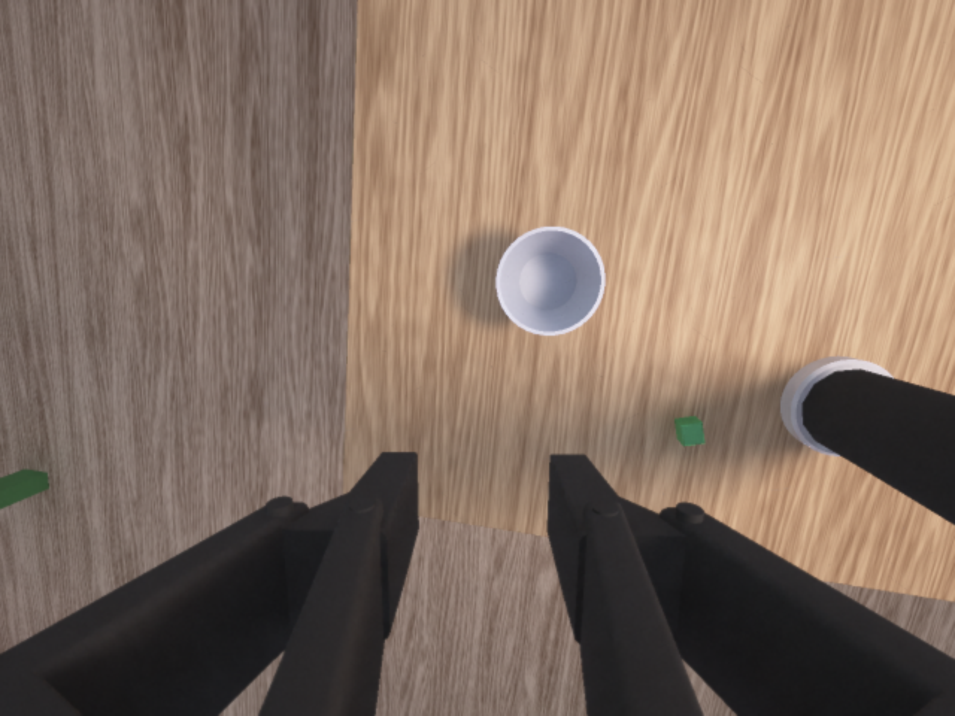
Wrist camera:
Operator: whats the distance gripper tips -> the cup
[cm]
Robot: 32.7 cm
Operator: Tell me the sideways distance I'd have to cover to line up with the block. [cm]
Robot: 19.2 cm to the right
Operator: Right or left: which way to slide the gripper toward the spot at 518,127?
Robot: right
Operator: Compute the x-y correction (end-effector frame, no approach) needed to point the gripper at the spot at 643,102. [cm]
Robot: 13.9 cm to the right / 20.7 cm up
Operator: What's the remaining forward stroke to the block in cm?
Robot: 28.3 cm
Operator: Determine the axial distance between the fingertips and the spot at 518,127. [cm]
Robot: 32.4 cm
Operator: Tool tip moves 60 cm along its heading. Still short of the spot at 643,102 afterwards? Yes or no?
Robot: no
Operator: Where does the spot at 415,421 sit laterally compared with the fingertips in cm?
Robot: 7.4 cm to the left
